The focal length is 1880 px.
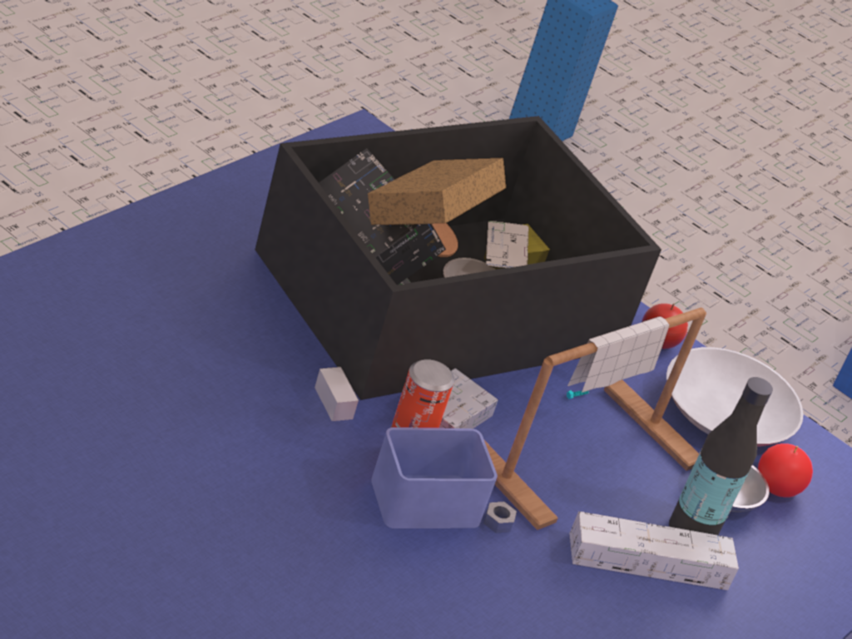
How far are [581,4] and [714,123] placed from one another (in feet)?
1.963

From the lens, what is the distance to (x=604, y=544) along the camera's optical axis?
2121mm

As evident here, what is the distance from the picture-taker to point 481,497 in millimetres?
2114

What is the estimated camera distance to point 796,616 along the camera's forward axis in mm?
2163

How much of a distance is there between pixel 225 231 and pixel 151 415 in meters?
0.386

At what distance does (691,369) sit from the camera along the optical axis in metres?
2.452

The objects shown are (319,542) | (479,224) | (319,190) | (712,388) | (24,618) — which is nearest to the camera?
(24,618)

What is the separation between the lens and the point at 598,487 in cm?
225.2

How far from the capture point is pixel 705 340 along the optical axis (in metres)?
3.616

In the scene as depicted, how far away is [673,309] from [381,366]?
45.1 cm

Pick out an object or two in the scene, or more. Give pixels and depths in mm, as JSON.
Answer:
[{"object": "card", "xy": [507, 245], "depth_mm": 2502}, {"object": "box", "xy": [436, 191], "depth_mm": 2213}]

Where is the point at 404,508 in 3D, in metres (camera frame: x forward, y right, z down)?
(2.095, -0.024, 0.211)

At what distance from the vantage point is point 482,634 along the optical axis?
201.9cm

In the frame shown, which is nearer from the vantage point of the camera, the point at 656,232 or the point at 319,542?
the point at 319,542

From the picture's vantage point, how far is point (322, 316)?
2.321 m

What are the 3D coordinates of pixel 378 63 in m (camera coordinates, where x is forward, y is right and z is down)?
(4.126, -0.103, -0.562)

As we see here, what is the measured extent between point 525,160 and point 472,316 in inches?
15.21

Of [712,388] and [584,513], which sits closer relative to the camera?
[584,513]
